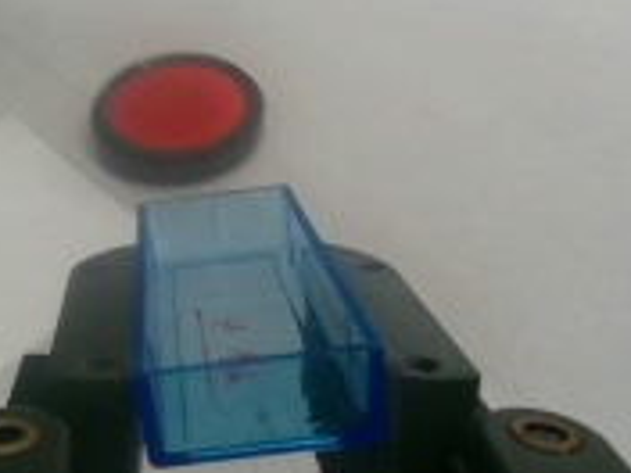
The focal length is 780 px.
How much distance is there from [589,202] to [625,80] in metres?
0.07

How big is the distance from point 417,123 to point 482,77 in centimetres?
4.2

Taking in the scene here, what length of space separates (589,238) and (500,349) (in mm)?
59

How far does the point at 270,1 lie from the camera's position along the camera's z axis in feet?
1.25

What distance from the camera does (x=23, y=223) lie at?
10.88 inches

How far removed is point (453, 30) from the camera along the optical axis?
36.9 centimetres

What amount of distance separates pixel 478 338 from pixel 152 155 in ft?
0.43

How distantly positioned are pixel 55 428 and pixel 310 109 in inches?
10.59

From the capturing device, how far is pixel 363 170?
0.999 feet

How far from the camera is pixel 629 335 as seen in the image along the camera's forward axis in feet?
0.85

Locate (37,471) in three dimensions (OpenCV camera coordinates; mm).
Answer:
(-23, 20, 62)

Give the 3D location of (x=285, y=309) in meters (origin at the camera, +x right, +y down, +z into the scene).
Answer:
(-0.004, 0.008, 0.087)

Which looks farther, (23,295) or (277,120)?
(277,120)

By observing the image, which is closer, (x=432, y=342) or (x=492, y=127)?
(x=432, y=342)

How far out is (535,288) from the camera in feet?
0.89

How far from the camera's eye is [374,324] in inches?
3.32

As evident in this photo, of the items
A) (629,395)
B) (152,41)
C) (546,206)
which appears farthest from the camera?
(152,41)

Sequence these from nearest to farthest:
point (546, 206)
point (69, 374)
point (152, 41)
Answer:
1. point (69, 374)
2. point (546, 206)
3. point (152, 41)

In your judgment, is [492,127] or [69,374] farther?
[492,127]

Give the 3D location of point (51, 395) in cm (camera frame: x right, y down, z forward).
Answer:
(-2.6, 1.6, 7.3)

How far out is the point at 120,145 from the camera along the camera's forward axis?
0.29 meters

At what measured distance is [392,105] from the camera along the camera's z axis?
0.33 meters

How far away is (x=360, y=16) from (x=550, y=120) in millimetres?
101
